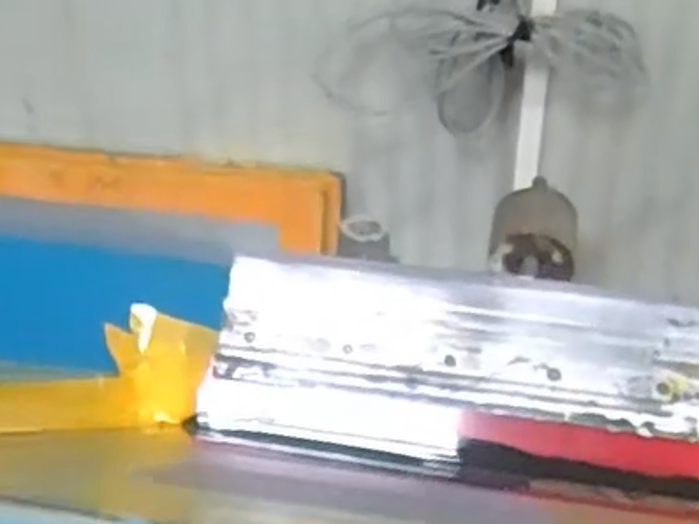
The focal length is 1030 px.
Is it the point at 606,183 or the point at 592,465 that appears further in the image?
the point at 606,183

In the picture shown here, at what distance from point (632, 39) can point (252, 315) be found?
520 millimetres

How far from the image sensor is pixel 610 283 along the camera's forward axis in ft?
3.850

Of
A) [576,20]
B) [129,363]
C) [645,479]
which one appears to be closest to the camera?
[645,479]

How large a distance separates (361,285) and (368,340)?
0.124 feet

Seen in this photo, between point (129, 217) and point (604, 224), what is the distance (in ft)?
1.795

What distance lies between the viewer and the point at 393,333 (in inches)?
27.58

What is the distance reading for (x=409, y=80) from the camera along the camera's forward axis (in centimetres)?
111.3

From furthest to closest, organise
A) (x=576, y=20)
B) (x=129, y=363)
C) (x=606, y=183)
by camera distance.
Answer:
(x=606, y=183) > (x=576, y=20) > (x=129, y=363)

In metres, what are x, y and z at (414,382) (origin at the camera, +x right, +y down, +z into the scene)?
(0.044, 0.081, 0.694)

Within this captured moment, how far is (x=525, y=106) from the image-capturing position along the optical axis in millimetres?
1080

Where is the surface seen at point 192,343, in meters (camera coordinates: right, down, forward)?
(-0.112, 0.059, 0.734)

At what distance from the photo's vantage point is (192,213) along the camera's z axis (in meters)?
1.185

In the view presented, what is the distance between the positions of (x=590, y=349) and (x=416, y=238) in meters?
0.528

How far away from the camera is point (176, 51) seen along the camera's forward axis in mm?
1139

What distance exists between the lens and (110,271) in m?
1.232

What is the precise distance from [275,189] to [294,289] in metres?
0.445

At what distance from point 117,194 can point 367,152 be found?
301 millimetres

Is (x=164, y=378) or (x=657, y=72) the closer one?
(x=164, y=378)

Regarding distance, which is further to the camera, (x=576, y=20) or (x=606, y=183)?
(x=606, y=183)

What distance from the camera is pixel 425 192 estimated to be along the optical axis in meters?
1.174

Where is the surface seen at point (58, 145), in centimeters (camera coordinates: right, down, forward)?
(-34.8, -14.0, 122.6)

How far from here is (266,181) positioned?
3.773 feet
